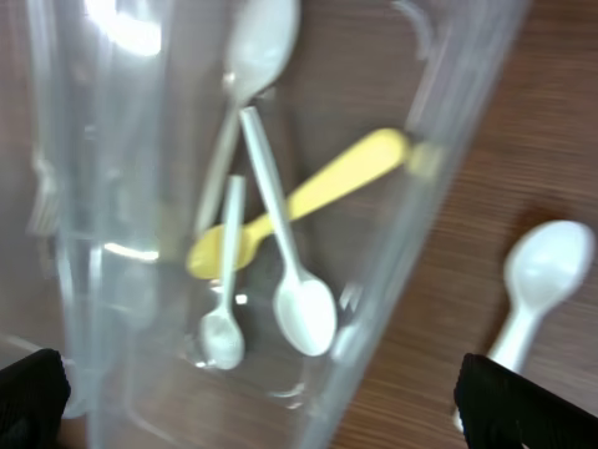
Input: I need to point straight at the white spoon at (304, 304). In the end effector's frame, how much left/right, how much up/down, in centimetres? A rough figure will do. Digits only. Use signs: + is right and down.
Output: 3, 9
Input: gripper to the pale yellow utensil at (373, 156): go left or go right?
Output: right
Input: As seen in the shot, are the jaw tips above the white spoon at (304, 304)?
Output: no
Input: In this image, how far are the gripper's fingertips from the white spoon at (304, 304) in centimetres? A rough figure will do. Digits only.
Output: 18
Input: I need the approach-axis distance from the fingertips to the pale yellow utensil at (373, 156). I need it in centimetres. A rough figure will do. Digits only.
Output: 14
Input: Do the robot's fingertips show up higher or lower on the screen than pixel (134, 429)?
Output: higher
